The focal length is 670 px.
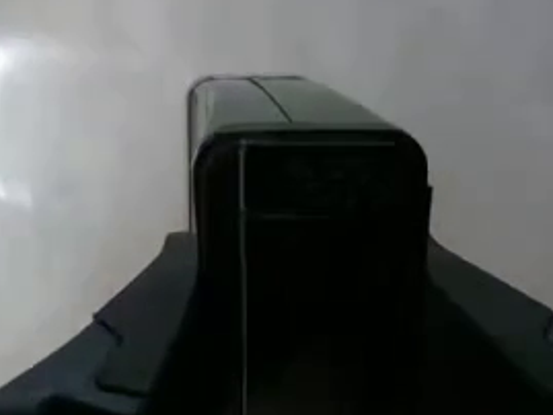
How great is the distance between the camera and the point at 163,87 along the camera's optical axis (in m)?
0.231

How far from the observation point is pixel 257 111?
0.315 feet

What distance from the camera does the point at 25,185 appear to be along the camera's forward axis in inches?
8.87

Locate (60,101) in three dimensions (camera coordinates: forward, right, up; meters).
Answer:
(0.225, -0.075, 0.037)

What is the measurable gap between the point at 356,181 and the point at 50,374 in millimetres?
44

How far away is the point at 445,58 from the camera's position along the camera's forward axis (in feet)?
0.819

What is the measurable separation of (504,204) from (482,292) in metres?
0.185

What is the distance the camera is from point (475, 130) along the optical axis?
0.833 feet

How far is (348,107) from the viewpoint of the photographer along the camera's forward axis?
102 mm

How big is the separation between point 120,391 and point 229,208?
32mm

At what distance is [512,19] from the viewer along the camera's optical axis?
0.831ft

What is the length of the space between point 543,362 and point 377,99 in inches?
7.41

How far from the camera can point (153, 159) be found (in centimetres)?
23.3

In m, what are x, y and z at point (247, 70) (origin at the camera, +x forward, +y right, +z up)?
(0.237, -0.011, 0.049)

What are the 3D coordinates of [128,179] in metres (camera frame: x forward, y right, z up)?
(0.232, -0.052, 0.010)

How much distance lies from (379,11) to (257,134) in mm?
176

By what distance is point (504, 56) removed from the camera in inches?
9.99

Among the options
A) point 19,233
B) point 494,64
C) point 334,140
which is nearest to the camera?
point 334,140

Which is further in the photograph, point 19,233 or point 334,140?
point 19,233

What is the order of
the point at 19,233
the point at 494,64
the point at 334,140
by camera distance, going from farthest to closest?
the point at 494,64 → the point at 19,233 → the point at 334,140

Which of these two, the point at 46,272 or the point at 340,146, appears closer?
the point at 340,146

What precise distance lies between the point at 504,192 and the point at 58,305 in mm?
169
